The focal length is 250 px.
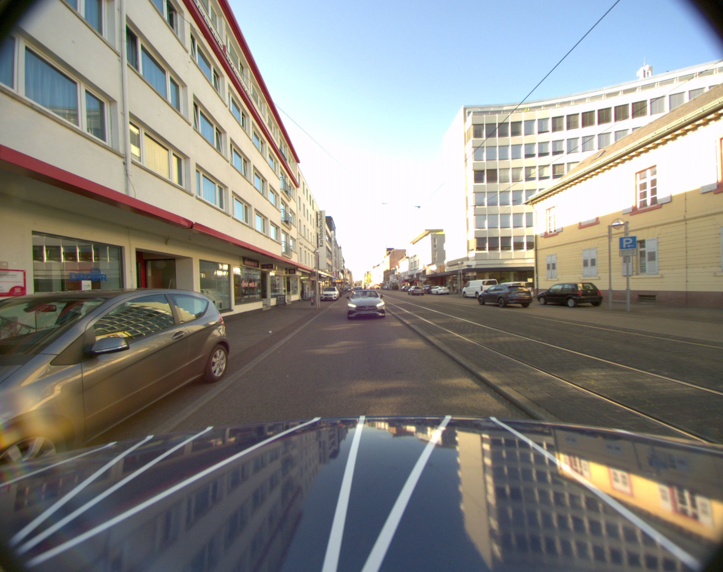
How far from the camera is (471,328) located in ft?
29.5

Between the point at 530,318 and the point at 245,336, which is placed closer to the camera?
the point at 245,336

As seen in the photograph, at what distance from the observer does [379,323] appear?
11.3m

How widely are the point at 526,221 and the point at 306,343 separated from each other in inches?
1523

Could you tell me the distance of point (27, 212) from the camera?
16.5ft

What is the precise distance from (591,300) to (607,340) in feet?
33.1

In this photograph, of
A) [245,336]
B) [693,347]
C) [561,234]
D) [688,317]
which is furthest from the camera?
[561,234]

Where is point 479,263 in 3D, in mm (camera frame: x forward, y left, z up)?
(36062, -16586, 3549)

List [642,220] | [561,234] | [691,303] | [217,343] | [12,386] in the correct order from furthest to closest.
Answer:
[561,234] > [642,220] > [691,303] > [217,343] > [12,386]

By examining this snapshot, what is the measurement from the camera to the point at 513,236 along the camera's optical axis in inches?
1407

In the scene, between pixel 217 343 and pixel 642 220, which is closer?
pixel 217 343

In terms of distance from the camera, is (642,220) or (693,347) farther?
(642,220)

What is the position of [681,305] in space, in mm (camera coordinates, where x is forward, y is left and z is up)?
(12948, -16266, -877)

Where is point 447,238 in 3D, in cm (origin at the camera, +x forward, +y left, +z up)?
(4572, -1528, 894)

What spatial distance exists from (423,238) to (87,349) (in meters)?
70.5

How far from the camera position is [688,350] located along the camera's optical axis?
18.2 ft

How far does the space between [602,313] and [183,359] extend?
56.4 ft

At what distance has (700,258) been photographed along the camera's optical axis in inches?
481

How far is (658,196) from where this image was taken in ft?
45.2

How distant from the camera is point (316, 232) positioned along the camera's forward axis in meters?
41.0

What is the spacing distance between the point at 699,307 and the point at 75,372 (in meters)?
21.3

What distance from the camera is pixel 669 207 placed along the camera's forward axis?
43.9ft

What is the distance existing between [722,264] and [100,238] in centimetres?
2343
